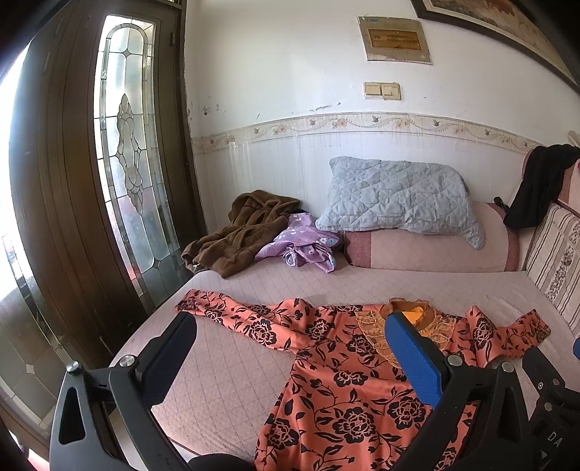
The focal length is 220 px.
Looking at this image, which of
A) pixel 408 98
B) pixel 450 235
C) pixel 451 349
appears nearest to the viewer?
pixel 451 349

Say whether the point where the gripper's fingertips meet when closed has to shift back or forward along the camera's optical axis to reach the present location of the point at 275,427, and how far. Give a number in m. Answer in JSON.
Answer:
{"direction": "forward", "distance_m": 0.144}

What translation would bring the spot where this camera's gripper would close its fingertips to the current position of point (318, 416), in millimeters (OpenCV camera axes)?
(50, 248, 161)

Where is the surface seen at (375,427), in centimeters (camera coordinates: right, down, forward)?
(14.2, 29.3, 25.3)

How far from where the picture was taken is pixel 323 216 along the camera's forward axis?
759 millimetres

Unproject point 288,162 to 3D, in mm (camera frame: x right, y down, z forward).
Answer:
(-4, -421, 1037)

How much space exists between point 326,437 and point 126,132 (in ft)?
3.889

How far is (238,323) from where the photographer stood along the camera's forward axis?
1.672ft

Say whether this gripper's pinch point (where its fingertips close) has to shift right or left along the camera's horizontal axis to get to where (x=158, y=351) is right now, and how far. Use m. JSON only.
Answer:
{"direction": "left", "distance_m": 0.052}

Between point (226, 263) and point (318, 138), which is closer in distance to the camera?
point (226, 263)

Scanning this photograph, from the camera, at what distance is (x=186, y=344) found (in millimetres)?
93

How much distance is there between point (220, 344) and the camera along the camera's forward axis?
47.6cm

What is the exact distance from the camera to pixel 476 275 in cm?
60.7

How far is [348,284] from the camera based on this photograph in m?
0.676

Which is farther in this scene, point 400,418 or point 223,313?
point 223,313

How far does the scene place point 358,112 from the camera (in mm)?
828

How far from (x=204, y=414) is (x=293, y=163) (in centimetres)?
104.0

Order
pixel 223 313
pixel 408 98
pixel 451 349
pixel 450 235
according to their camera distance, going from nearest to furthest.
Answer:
pixel 451 349, pixel 223 313, pixel 450 235, pixel 408 98

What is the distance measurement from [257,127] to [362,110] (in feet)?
1.713

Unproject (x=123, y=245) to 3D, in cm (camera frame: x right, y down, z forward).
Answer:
(-69.6, -1.3, 74.4)

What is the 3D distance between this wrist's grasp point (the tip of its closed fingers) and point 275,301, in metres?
0.509

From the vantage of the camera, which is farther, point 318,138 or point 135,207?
point 318,138

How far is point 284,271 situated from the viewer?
30.00 inches

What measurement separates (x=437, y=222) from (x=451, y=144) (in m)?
0.478

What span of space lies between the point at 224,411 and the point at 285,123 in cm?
111.1

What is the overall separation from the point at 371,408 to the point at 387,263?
558mm

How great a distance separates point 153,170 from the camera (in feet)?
2.811
